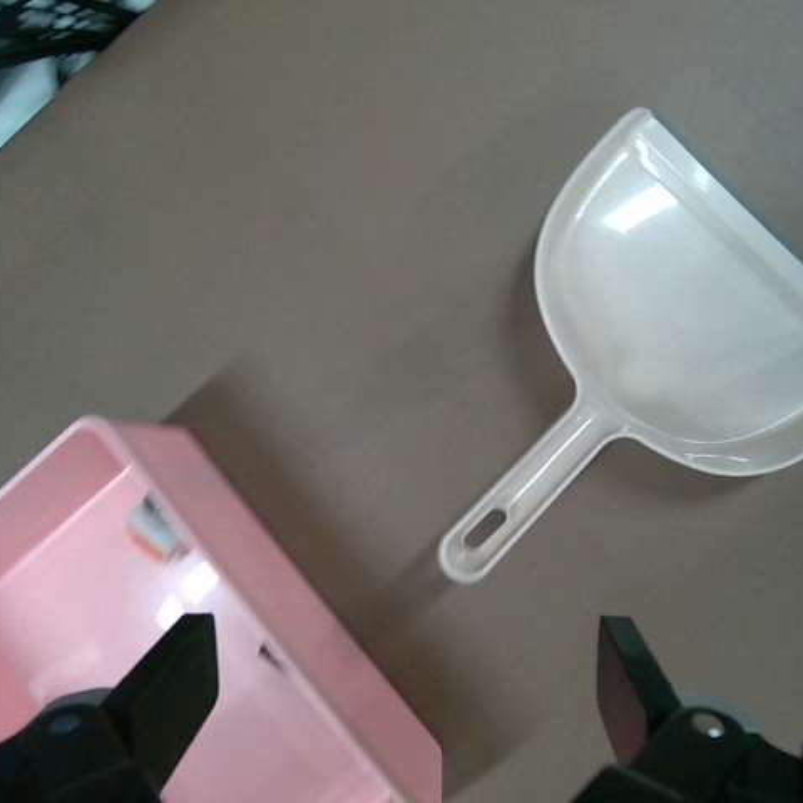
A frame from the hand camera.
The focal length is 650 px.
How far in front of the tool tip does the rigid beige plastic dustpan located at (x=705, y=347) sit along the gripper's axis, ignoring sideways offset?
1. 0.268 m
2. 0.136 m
1
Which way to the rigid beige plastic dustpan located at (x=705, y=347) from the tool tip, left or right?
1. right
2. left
1
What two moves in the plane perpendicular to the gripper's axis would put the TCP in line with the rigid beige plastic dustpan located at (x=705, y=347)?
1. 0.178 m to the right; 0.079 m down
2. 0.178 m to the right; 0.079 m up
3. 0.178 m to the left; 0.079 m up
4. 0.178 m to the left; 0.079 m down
2
